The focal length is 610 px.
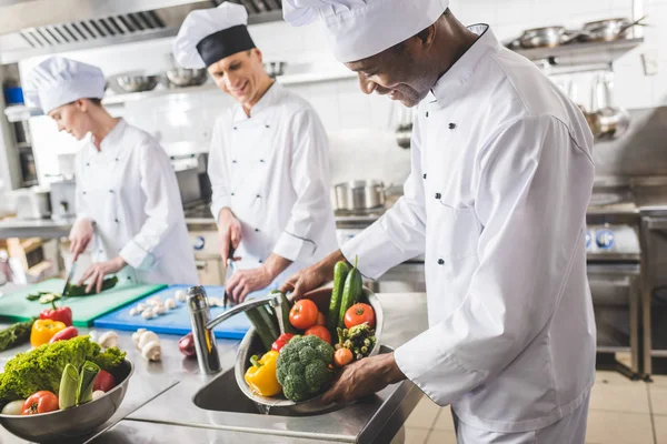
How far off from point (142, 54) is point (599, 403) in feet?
13.7

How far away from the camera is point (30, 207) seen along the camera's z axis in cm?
546

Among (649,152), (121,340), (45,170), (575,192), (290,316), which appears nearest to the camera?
(575,192)

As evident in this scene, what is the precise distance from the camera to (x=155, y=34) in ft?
13.7

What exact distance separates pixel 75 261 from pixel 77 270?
51 millimetres

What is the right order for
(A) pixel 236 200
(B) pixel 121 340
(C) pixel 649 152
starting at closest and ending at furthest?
(B) pixel 121 340 < (A) pixel 236 200 < (C) pixel 649 152

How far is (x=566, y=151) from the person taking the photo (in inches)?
45.8

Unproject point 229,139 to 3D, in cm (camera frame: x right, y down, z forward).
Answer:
(-51, -40, 296)

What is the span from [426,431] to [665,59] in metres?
2.72

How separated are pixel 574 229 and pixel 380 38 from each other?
1.75 feet

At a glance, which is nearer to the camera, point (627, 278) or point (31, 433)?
point (31, 433)

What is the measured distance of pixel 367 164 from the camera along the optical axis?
4480mm

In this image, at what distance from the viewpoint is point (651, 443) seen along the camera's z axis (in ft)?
9.02

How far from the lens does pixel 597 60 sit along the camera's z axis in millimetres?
3811

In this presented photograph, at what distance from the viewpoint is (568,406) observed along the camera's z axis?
131 centimetres

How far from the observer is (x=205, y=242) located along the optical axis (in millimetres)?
4023

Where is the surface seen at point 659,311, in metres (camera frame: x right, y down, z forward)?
(1.97, 0.54, 3.67)

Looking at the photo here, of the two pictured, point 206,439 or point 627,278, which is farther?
point 627,278

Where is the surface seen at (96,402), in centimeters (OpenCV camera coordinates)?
(-48, 37, 123)

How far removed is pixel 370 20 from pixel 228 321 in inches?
43.2

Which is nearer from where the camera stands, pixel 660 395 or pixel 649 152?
pixel 660 395

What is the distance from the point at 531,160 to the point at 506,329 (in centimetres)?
32

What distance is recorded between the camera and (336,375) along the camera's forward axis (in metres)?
1.30
